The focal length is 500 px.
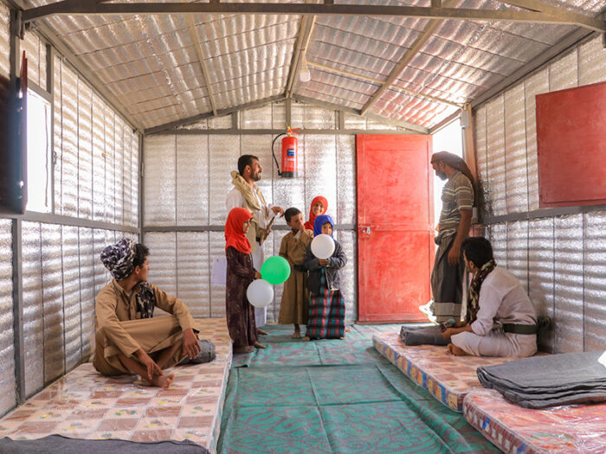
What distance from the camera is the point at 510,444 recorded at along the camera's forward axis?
230 cm

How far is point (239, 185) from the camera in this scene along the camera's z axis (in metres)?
5.19

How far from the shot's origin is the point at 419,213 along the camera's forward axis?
6.75m

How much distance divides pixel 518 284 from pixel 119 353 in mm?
2951

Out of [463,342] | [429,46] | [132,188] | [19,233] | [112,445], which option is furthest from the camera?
[132,188]

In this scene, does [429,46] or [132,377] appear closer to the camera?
[132,377]

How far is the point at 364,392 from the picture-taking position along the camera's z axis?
11.6ft

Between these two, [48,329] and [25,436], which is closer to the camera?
[25,436]

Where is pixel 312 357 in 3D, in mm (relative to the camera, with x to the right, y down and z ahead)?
(83, 1200, 4559)

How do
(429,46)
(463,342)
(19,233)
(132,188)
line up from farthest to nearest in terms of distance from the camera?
(132,188)
(429,46)
(463,342)
(19,233)

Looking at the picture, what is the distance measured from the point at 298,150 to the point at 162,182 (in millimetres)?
1879

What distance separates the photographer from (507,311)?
3.85 m

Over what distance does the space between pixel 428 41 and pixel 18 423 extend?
4.22 m

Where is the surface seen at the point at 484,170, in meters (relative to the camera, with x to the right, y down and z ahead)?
(1.95, -0.60, 5.34)

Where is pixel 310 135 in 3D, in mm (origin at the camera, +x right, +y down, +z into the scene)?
(101, -1262, 6832)

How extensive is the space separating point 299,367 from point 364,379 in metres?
0.60

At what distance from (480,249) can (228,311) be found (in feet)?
7.55

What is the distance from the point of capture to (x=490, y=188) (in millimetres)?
5176

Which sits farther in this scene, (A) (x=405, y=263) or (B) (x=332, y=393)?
(A) (x=405, y=263)

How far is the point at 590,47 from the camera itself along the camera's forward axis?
12.0 feet

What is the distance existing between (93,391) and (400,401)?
1968 millimetres

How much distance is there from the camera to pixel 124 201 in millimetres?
5715

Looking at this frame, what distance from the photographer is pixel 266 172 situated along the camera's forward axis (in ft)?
22.1
